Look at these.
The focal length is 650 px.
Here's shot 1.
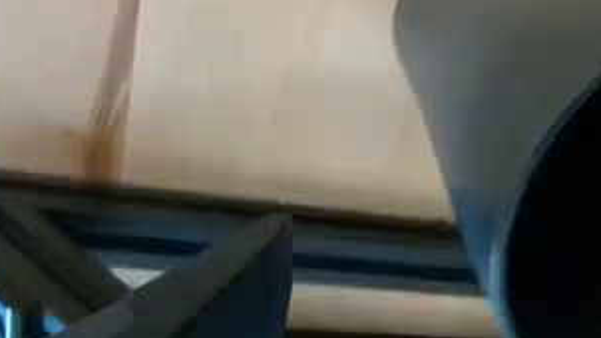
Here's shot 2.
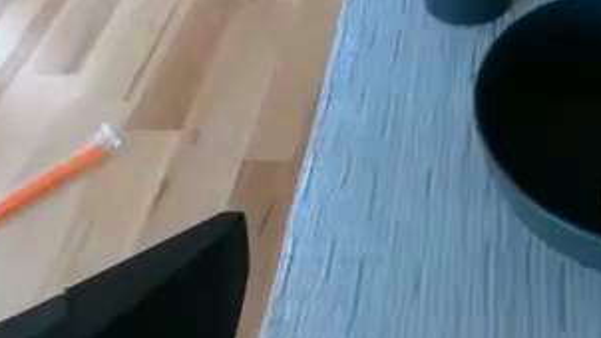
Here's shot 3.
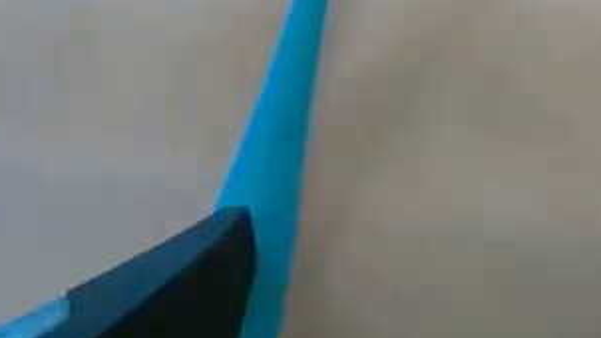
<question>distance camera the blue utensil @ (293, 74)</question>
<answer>4.7 in</answer>
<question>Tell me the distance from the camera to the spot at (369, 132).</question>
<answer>4.6 in</answer>
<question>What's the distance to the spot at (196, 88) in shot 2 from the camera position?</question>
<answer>16.9 in</answer>
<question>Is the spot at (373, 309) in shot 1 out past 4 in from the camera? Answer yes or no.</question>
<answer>yes</answer>
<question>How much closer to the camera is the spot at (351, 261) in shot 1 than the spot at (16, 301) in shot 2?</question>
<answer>4.9 in</answer>
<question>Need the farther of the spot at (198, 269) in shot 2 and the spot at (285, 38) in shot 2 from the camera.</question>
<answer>the spot at (285, 38) in shot 2</answer>
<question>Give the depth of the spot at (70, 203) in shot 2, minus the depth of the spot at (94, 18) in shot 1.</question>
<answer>7.3 in</answer>
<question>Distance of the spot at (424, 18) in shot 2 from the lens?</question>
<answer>16.6 in</answer>
